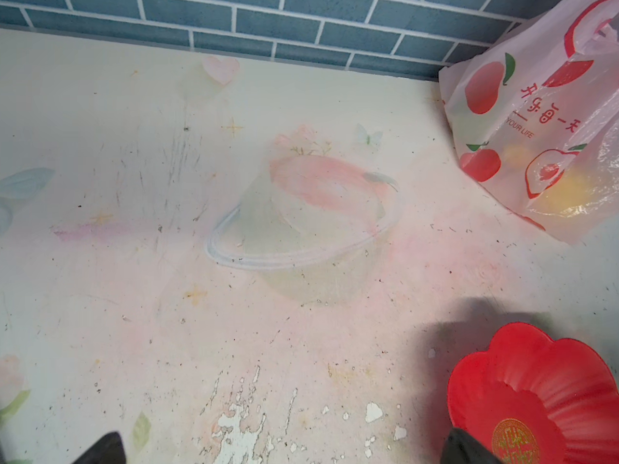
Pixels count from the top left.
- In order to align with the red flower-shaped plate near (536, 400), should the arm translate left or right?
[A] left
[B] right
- B
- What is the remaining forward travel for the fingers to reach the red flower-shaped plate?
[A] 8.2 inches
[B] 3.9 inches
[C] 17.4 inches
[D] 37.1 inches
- A
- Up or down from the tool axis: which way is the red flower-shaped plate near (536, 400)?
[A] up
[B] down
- B
